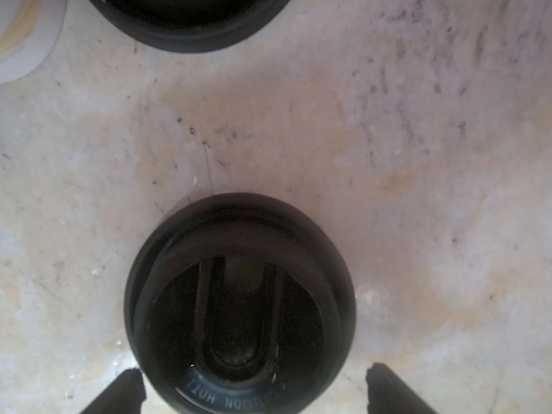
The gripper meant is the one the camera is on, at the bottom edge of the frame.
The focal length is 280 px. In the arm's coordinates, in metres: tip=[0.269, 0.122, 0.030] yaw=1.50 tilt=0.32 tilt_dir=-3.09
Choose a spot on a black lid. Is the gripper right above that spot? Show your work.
Black lid: pixel (238, 311)
Going straight down, the gripper lands at: (254, 376)
Gap right in the image: about -0.006 m
Gap up in the image: about 0.021 m
Image right, in the arm's axes = (cos(yaw), sin(yaw)) = (cos(1.50), sin(1.50)) = (0.071, 0.997)
Image up, in the arm's axes = (-sin(yaw), cos(yaw)) = (-0.997, 0.071)
Move = gap right * image right + gap up * image up = -0.006 * (0.071, 0.997) + 0.021 * (-0.997, 0.071) = (-0.021, -0.004) m
New position = tip + move = (0.269, 0.122) + (-0.021, -0.004) = (0.248, 0.118) m
Distance to move = sqrt((-0.021)^2 + (-0.004)^2) = 0.021 m
Lined up (within 0.02 m)? 0.021 >= 0.02, so no
